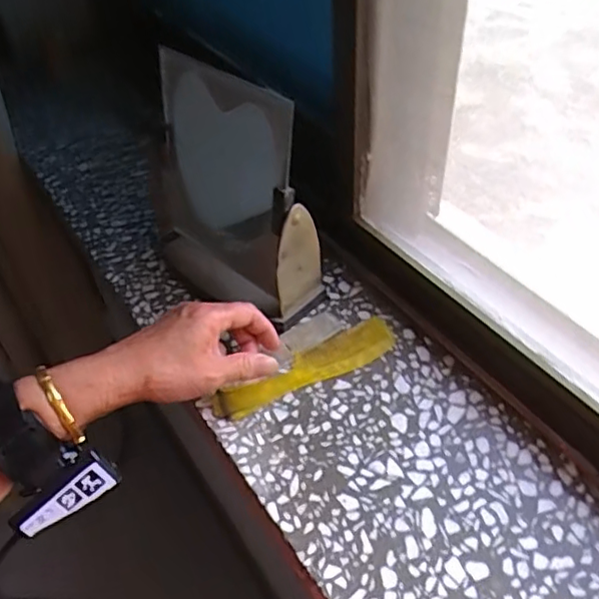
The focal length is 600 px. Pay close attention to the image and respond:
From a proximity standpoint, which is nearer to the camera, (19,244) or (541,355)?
(541,355)

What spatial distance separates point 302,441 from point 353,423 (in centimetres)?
4.0

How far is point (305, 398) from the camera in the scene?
1.528 feet

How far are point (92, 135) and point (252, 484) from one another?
1.685ft

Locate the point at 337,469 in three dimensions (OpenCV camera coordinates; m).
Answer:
(0.026, 0.119, 0.423)

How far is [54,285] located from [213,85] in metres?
0.82

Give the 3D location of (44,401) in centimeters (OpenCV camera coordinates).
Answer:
(-16.1, 6.4, 38.3)

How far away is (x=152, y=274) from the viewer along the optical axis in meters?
0.57

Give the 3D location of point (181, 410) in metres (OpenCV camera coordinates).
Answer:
(-0.265, 0.249, 1.359)

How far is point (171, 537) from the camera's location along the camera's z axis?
1.41m

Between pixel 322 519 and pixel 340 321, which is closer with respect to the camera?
pixel 322 519

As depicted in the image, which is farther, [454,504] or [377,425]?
[377,425]

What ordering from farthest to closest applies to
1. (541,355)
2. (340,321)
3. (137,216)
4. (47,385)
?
(137,216), (340,321), (541,355), (47,385)

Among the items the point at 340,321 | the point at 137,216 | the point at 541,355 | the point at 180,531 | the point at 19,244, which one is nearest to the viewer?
the point at 541,355

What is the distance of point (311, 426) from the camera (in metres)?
0.45

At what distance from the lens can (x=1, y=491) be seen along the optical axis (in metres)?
0.38

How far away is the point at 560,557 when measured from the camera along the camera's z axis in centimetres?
37.5

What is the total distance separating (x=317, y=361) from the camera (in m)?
0.49

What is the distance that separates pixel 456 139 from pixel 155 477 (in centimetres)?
199.3

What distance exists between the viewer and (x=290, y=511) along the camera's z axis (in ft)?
1.33

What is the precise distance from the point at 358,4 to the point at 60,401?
32.9 cm

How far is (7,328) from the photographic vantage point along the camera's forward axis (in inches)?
48.39

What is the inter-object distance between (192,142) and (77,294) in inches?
28.47
